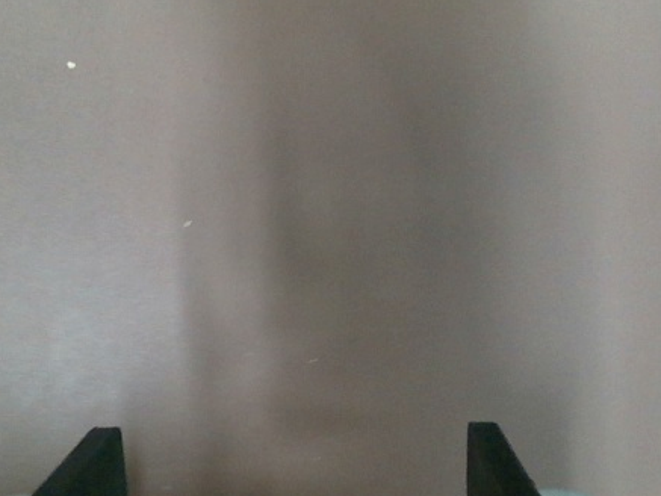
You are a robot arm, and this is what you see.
<question>distance between the point at (188, 347) and the point at (348, 158) (millimetres)? Format: JSON</question>
<answer>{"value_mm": 141}</answer>
<question>The point at (386, 362) is less than 700 millimetres from camera, true? Format: JSON</question>
<answer>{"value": true}</answer>
<question>Estimate the real-world distance between the point at (474, 487) and the point at (392, 76). [millimetres] Format: JSON</question>
<answer>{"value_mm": 258}</answer>
<question>Tell me the distance between the camera and the point at (266, 171). [millimetres] Format: JSON</question>
<answer>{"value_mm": 332}</answer>
<question>Determine the distance from the point at (386, 362) to the point at (266, 171). [millimetres] Format: JSON</question>
<answer>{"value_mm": 130}</answer>
<question>What distance separates the point at (188, 347) from the camera (millimetres)? Format: JSON</question>
<answer>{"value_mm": 320}</answer>
<question>Ranking the point at (474, 487) and the point at (348, 158) by distance from the camera, which comes out farther? Format: JSON</question>
<answer>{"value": "point at (348, 158)"}</answer>
<question>I want to know how far the point at (620, 404) is from the camera. [millimetres] Format: JSON</question>
<answer>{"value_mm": 375}</answer>
